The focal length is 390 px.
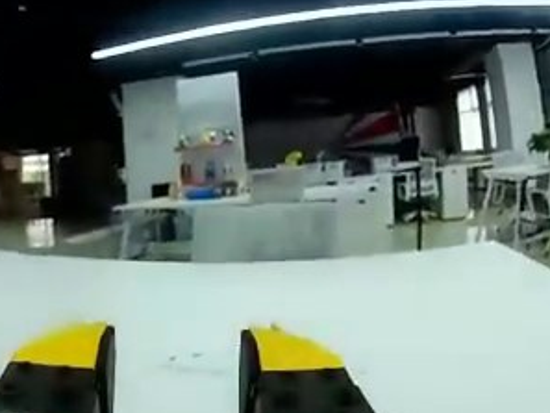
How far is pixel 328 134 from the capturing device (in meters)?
5.272

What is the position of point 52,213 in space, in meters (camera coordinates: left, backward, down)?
(3.003, -4.751, 0.178)

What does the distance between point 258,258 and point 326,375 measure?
1099mm

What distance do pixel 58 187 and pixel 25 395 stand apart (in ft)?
18.300

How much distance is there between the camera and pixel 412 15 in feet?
13.652

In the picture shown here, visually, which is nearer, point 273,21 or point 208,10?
point 208,10

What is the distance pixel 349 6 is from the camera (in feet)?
11.480

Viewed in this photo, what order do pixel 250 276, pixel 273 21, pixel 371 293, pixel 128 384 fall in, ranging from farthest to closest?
pixel 273 21
pixel 250 276
pixel 371 293
pixel 128 384

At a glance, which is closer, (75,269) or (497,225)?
(75,269)

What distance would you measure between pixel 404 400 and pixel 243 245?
843mm

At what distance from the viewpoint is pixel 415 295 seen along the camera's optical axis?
2.362 feet

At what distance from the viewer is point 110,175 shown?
5.221 metres

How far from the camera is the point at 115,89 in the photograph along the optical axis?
17.176ft

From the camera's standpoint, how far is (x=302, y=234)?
116.3cm

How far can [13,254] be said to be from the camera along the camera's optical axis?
1163mm

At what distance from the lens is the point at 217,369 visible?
1.640 feet

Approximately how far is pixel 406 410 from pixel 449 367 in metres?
0.107

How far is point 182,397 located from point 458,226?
4.796 m

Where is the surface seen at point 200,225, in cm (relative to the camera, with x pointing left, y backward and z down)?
(23.0, -121.6, 5.9)

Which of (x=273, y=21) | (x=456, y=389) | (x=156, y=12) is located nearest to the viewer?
(x=456, y=389)

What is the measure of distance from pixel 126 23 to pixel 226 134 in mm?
1569

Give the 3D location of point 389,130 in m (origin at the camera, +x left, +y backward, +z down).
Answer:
(-1.643, -5.279, -0.993)
